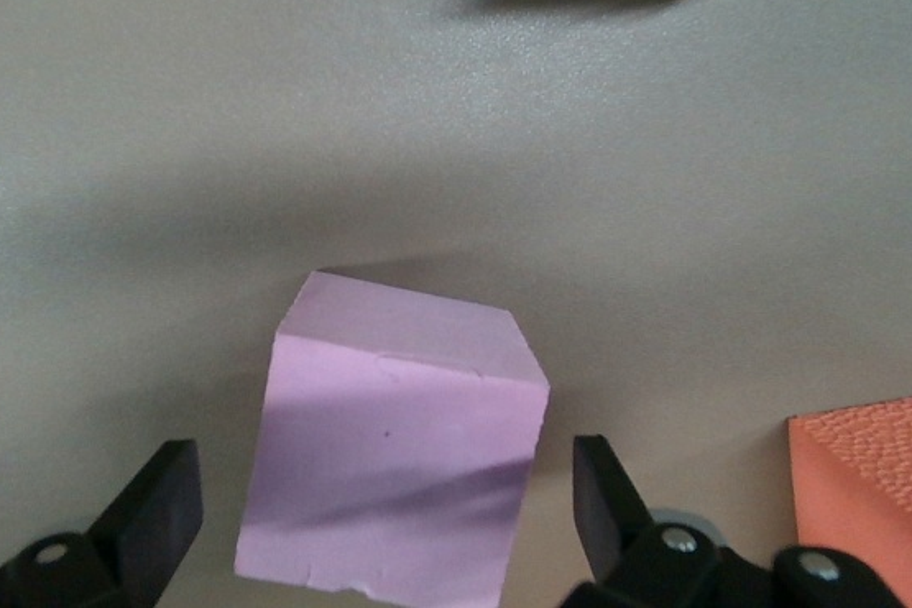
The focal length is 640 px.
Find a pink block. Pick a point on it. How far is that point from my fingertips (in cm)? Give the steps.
Where the fingertips would meet: pixel (386, 447), depth ≈ 16.4 cm
Pink block: pixel (401, 419), depth ≈ 14.0 cm
Ahead = object depth - fingertip depth = 14.0 - 16.4 = -2.4 cm
Right of the fingertips ≈ 0.5 cm
Down from the fingertips ≈ -1.5 cm
Straight-line distance = sqrt(ahead^2 + right^2 + down^2) = sqrt((-2.4)^2 + 0.5^2 + (-1.5)^2) = 2.9 cm
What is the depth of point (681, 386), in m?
0.201
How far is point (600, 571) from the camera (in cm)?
12.4
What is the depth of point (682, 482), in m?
0.206
